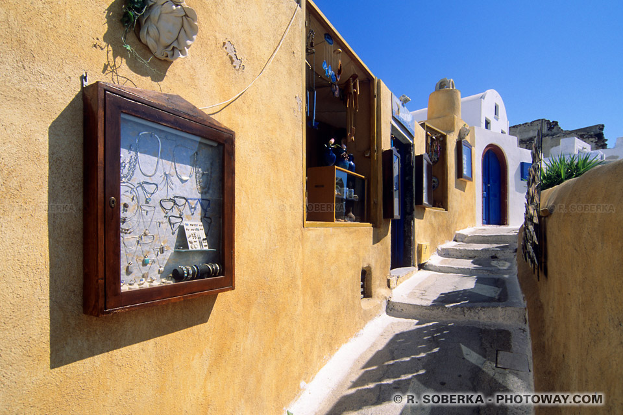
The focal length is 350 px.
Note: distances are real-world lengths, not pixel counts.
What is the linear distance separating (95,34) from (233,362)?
2051mm

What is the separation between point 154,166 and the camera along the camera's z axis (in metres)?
1.80

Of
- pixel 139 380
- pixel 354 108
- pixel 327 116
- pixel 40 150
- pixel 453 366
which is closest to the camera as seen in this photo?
pixel 40 150

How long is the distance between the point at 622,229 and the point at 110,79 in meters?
2.34

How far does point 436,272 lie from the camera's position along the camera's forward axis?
22.5 ft

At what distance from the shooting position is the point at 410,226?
6715 mm

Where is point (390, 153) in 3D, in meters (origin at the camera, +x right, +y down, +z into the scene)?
(1.21, -0.82, 5.37)

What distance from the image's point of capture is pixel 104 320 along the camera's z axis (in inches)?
63.2

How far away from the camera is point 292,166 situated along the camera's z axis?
10.5 ft

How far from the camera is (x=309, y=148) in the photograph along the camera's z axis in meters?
6.42

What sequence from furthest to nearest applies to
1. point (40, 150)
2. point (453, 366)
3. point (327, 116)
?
point (327, 116), point (453, 366), point (40, 150)

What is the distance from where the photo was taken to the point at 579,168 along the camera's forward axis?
19.1 ft

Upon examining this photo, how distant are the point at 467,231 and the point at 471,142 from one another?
3063 mm

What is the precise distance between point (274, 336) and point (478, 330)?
2867 mm

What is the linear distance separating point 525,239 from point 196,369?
4.35 meters

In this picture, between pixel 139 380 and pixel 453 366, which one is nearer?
pixel 139 380

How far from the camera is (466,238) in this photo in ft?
28.6

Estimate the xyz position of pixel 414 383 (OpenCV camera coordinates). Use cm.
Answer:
(99, 170, 341)

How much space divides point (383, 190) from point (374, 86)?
161 cm

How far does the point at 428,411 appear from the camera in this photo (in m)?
3.04

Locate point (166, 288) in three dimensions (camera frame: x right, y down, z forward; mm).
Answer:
(-734, 412, 1784)

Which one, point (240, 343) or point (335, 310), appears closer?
point (240, 343)

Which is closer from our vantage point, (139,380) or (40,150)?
(40,150)
